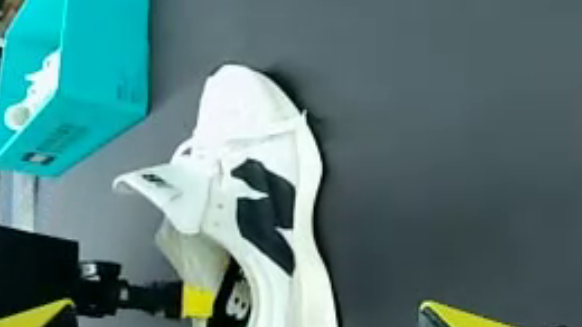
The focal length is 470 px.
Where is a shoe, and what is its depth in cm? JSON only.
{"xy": [238, 191], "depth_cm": 37.0}
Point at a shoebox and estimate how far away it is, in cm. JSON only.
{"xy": [88, 12], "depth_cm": 61.7}
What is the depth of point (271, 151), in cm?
39.8
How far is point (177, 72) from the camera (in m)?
0.605
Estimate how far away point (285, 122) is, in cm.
40.7
